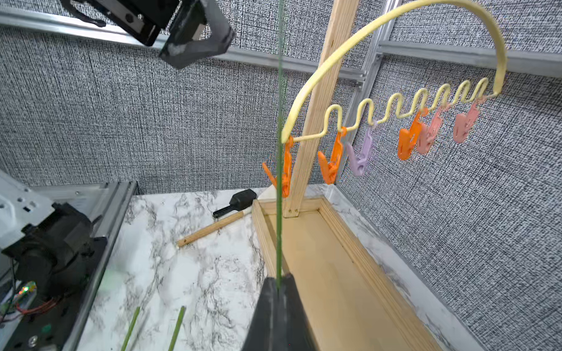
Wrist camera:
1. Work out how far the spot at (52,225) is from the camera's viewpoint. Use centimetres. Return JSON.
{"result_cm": 30.9}
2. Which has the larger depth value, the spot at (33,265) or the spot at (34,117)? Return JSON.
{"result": "spot at (34,117)"}
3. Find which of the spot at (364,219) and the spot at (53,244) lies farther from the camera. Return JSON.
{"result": "spot at (364,219)"}
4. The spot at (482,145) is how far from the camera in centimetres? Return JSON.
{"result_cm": 45.3}
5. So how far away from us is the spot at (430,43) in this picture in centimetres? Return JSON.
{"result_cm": 54.0}
